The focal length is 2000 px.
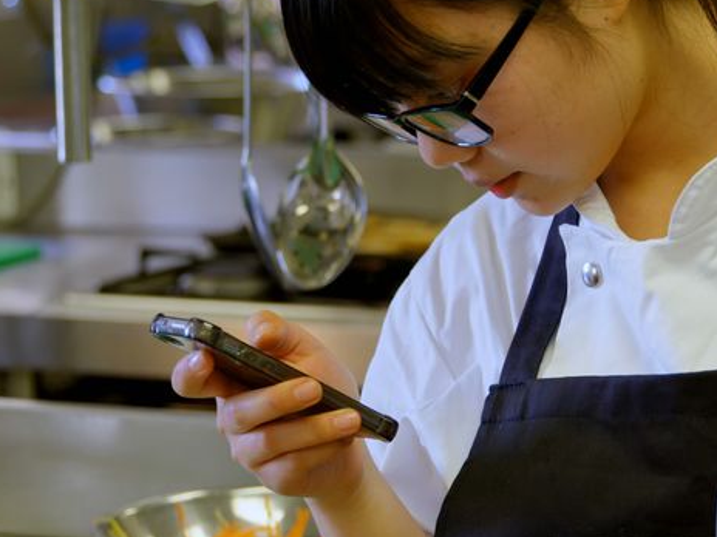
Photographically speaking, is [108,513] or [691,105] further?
[108,513]

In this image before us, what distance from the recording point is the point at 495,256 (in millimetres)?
1261

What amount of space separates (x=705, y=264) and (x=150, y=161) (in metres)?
1.91

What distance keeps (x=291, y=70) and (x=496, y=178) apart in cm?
261

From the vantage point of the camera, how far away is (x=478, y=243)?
1.27 m

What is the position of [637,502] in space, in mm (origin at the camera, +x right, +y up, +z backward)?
(161, -135, -1144)

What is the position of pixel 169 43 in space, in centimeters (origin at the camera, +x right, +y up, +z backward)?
(-46, 55, -494)

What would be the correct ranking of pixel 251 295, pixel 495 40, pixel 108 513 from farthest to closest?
pixel 251 295 > pixel 108 513 > pixel 495 40

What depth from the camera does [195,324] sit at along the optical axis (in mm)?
1077

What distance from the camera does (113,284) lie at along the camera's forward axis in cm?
253

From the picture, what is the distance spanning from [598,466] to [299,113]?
2853mm

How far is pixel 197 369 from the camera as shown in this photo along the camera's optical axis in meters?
1.11

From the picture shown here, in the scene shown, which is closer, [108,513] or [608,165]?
[608,165]

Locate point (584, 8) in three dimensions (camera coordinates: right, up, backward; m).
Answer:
(0.12, 0.14, -1.10)

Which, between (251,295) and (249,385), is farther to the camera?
(251,295)

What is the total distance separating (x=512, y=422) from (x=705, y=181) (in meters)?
0.19

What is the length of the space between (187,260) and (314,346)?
1488 mm

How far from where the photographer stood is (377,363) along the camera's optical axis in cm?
131

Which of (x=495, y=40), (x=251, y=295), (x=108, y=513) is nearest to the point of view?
(x=495, y=40)

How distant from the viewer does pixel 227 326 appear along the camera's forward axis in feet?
7.82

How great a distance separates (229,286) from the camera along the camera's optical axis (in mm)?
2500

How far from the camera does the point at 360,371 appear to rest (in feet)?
7.49

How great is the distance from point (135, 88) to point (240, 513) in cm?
262
